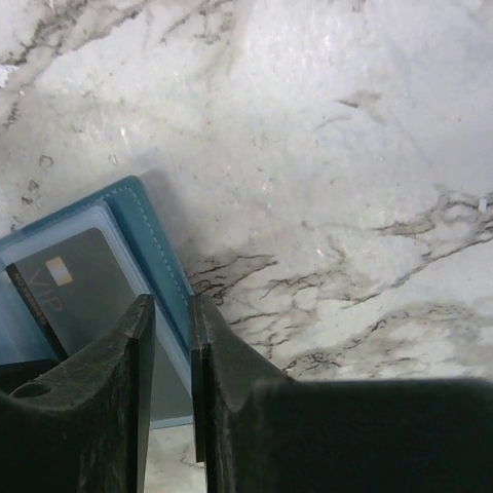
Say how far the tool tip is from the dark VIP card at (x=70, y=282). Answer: Approximately 5.1 cm
